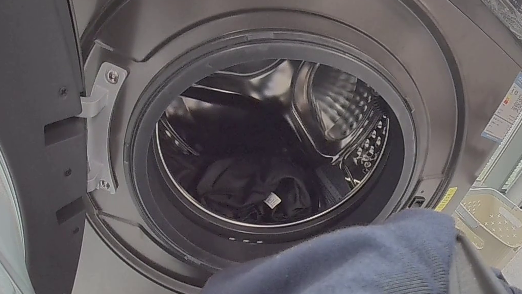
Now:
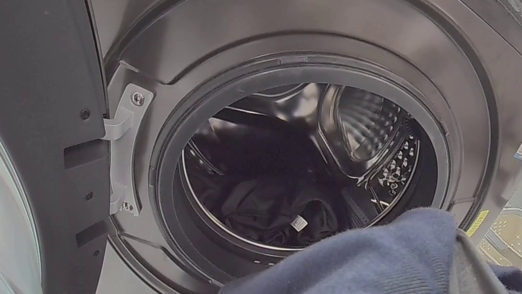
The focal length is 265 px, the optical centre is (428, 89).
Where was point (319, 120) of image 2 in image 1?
[292, 99]
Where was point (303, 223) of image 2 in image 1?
[276, 200]
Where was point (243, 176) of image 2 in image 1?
[218, 155]
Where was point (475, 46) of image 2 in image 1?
[440, 25]
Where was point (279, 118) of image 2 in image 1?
[253, 97]
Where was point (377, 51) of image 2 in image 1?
[343, 28]
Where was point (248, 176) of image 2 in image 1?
[223, 155]
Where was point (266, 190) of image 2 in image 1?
[240, 169]
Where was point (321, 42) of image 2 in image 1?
[287, 19]
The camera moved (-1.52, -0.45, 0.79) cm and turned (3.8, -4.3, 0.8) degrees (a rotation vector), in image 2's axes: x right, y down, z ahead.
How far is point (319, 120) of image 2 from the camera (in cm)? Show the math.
Match in image 1: (292, 99)
Lens distortion: too large to triangulate
Depth ≈ 50.3 cm
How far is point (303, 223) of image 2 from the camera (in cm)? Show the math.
Match in image 1: (276, 200)
Lens distortion: too large to triangulate
Depth ≈ 36.1 cm
